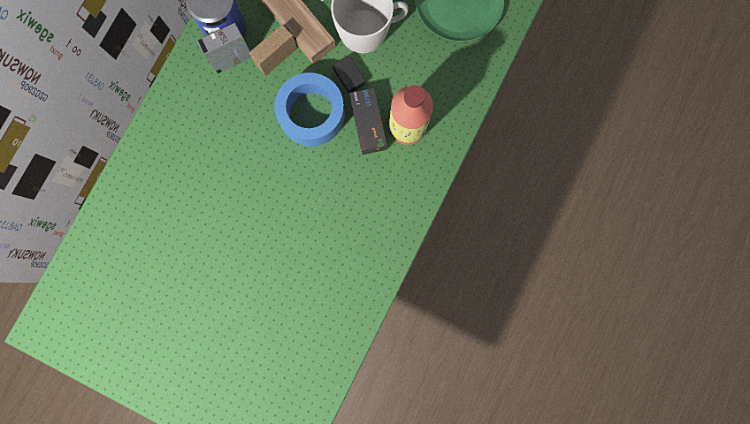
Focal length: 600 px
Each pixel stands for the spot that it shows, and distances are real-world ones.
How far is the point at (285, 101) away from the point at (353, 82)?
12.2 cm
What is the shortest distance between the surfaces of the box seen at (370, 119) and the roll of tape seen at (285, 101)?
1.3 cm
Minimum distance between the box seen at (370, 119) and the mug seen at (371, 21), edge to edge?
7.0 cm
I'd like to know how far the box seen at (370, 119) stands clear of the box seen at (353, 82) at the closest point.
0.9 cm
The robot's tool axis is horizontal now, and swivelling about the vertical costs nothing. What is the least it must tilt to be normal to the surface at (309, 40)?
90 deg
